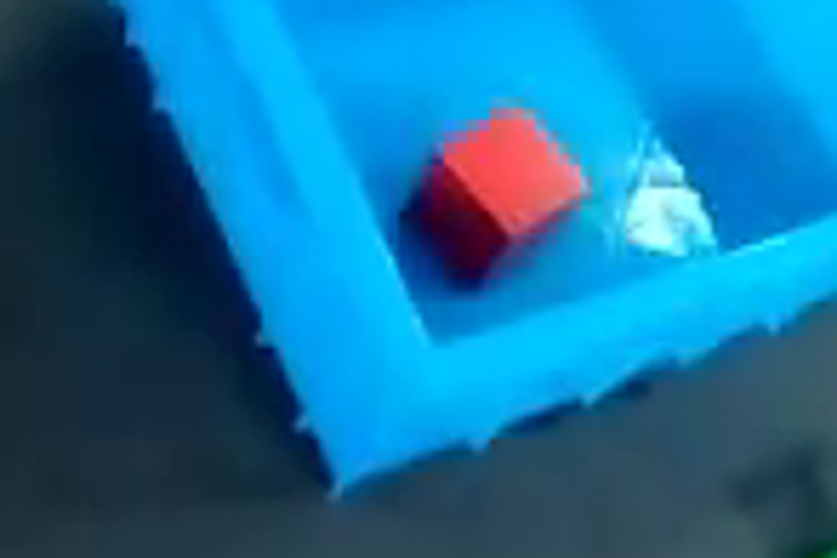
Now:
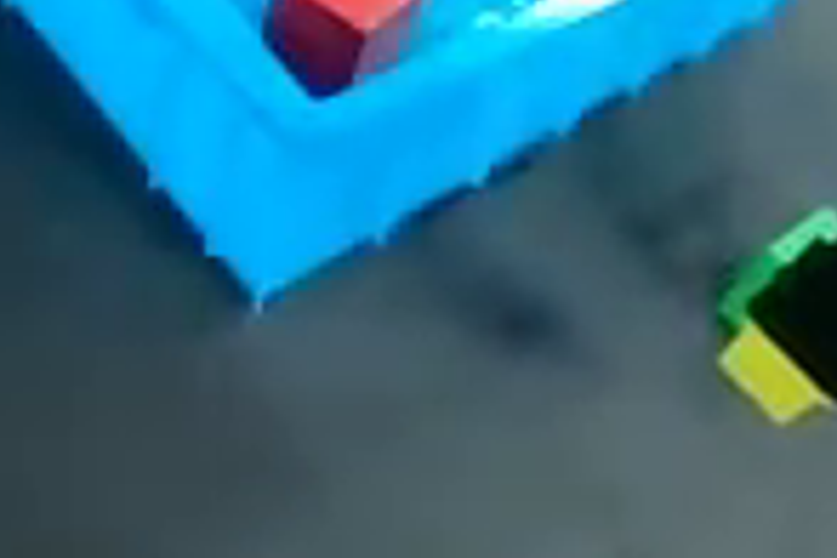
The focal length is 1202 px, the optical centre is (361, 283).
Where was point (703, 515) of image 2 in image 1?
out of view
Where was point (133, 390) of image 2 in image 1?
[197, 550]
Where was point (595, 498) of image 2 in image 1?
out of view
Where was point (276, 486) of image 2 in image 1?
out of view
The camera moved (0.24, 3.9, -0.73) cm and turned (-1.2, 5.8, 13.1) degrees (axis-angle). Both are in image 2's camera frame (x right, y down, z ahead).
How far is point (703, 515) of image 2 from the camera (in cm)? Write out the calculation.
Same point in image 1: out of view, so can't triangulate
Estimated depth ~ 27.4 cm
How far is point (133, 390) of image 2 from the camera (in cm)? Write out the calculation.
Same point in image 1: (197, 550)
Lens distortion: small
Corrected for the turn = (197, 550) rotated by (1.2, -5.8, -13.1) degrees = (136, 573)
Disparity in y = 573 - 390 = 183 px
Pixels from centre = 573 - 283 = 290 px
Depth = (focal length * move down - pixels from centre * move ahead) / disparity = (1202 * 3.9 - 290 * (-0.73)) / 183 = (4687.8 - (-211.7)) / 183 = 4899.5 / 183 = 26.8 cm
